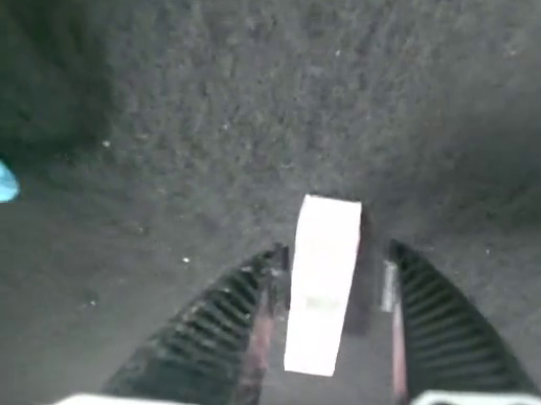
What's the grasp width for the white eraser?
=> 0.6 in.
